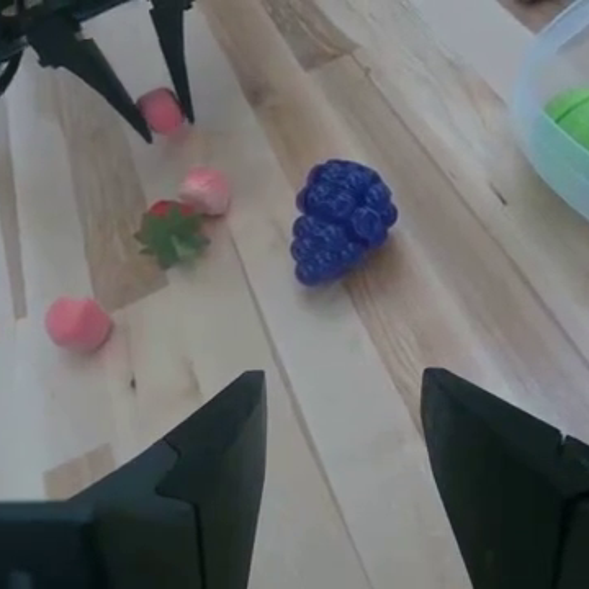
The off-center distance of the red strawberry at <170, 233> from the gripper centerline is 3.1 inches to the left.
Measured along the approach axis, the fingertips are short of the red strawberry at <170, 233> by 7.4 inches.
